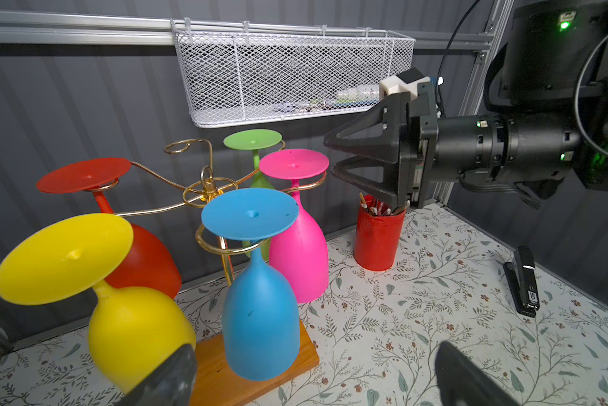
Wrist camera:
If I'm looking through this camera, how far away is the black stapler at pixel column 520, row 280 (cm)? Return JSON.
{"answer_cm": 55.5}
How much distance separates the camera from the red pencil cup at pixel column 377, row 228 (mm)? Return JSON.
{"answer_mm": 556}
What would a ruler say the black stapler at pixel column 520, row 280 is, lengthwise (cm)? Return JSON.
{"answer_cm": 14.3}
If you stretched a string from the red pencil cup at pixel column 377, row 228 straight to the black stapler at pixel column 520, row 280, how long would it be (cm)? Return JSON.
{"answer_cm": 33.7}
